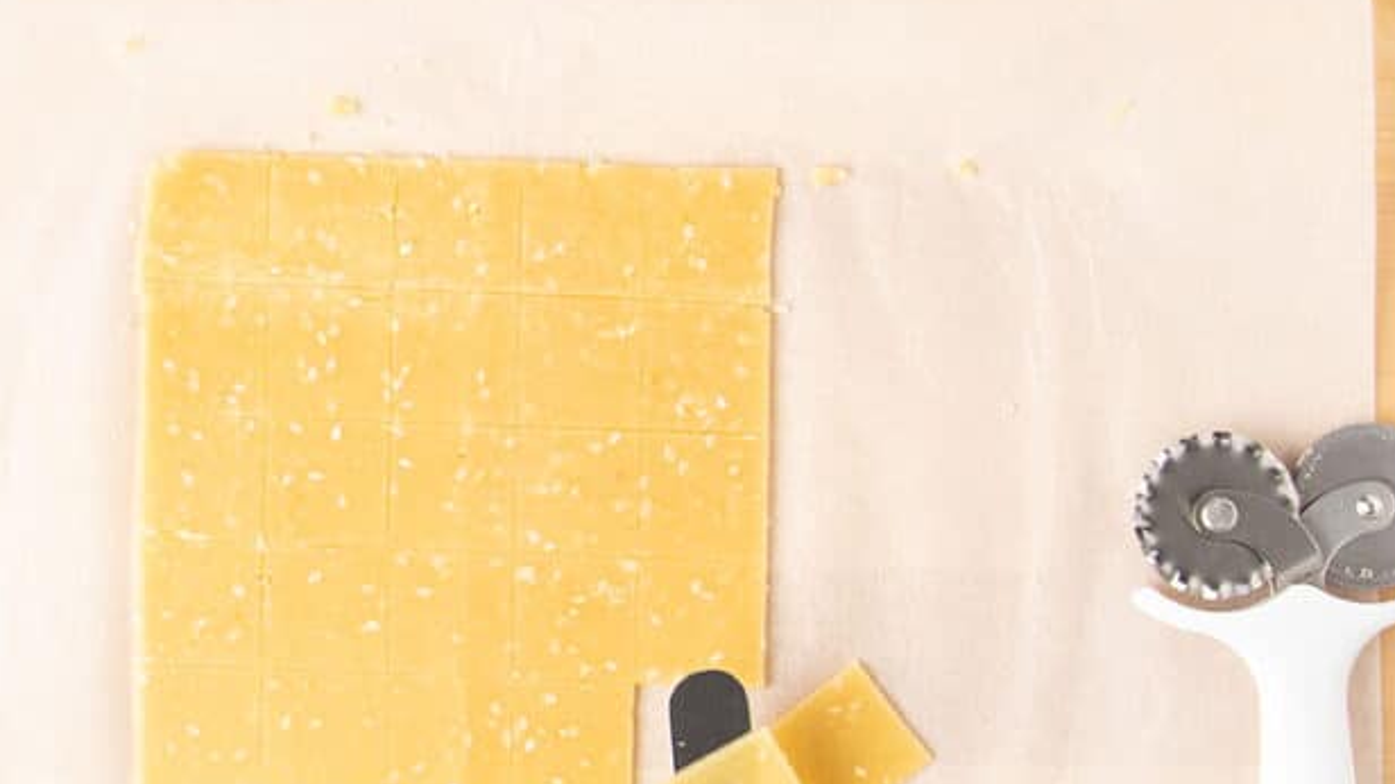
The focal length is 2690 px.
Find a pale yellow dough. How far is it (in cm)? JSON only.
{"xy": [424, 583], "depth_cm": 61.7}
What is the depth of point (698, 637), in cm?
61.9
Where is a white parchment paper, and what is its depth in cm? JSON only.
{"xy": [909, 538], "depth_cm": 62.3}
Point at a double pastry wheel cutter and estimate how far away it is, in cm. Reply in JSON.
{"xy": [1298, 660], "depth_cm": 61.2}
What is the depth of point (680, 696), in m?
0.61
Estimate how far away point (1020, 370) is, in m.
0.62
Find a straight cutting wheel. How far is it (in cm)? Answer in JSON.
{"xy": [1380, 504], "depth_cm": 61.5}
